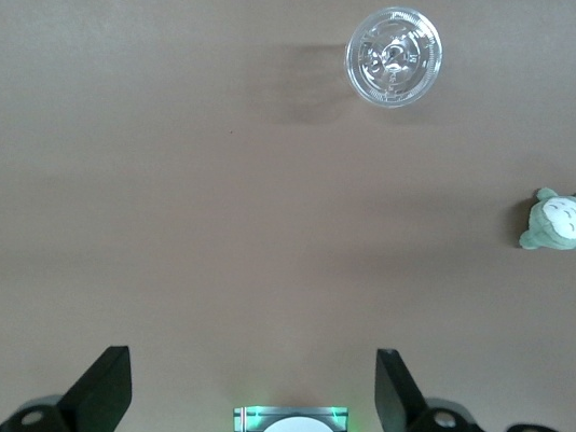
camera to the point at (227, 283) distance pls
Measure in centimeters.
about 64.6 centimeters

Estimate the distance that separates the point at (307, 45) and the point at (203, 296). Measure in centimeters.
about 39.9 centimeters

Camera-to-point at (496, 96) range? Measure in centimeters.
about 57.7 centimeters

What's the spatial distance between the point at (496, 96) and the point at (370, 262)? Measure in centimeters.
about 29.7 centimeters

